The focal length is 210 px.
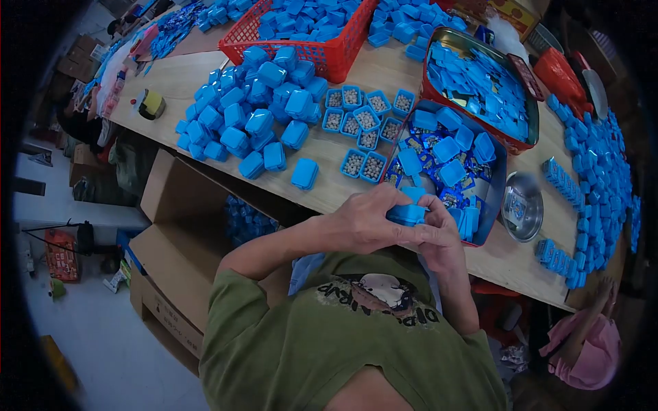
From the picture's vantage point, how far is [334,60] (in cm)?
36.9

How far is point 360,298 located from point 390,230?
0.391ft

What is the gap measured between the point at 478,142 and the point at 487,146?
3.3cm

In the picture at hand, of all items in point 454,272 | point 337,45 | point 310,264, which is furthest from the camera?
point 310,264

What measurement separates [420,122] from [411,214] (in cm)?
27.6

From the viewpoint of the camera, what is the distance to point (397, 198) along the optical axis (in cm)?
22.8

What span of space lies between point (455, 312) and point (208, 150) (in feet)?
2.080

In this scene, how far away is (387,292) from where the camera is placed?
1.051 feet

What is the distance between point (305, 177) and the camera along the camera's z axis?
406 mm

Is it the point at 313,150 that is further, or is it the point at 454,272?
the point at 313,150

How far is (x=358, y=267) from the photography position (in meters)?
0.400

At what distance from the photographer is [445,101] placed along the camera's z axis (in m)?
0.362

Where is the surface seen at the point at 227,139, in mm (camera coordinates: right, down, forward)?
(-232, -153, 387)

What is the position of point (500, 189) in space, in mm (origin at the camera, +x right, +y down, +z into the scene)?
(363, -49, 362)

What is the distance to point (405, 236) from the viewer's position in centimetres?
22.7

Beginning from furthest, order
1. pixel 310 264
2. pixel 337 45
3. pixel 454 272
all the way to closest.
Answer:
pixel 310 264, pixel 337 45, pixel 454 272

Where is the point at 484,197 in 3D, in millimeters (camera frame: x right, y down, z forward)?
(343, -32, 401)

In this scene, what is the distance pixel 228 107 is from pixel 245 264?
352mm

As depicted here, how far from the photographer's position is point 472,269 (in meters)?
0.388

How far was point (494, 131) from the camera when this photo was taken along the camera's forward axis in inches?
13.70

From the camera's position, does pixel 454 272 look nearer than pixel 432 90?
Yes

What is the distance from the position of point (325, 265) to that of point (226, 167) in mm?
336
